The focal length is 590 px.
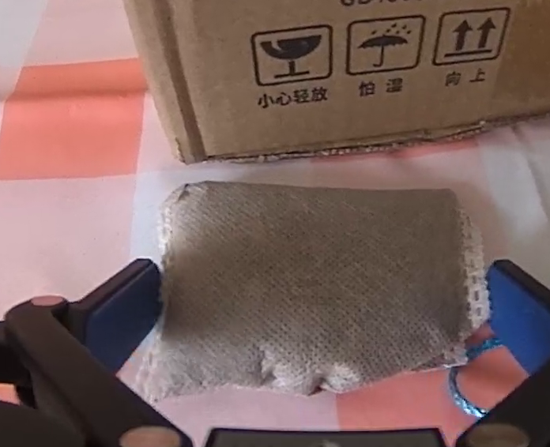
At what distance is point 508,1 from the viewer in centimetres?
13.4

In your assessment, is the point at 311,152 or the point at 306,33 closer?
the point at 306,33

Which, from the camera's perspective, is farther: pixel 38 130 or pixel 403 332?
pixel 38 130

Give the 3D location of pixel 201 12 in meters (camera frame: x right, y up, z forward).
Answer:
(-0.017, 0.048, 0.129)

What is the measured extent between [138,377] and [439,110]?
0.372 ft

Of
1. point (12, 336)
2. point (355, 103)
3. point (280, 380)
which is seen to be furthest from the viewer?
point (355, 103)

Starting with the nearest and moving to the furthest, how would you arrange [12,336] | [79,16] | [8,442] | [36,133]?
[8,442], [12,336], [36,133], [79,16]

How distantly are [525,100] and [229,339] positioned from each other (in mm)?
114

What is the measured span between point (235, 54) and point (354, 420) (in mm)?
95

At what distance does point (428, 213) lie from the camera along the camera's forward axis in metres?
0.150

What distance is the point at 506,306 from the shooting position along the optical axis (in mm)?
125

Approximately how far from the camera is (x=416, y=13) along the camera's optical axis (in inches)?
5.34

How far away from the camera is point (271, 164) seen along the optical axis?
181 mm

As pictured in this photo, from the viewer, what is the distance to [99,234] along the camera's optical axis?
174mm

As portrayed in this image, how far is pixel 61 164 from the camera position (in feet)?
0.617

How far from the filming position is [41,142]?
193 millimetres

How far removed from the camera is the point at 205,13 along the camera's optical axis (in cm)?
13.0

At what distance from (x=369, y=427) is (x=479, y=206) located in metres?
0.074

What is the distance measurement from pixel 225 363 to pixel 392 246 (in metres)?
0.050

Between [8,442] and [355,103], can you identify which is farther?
[355,103]

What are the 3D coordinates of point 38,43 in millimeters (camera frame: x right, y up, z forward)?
(-99, 71, 220)

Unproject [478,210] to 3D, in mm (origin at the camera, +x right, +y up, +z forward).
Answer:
(60, 3, 169)

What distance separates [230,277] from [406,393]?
0.052 metres
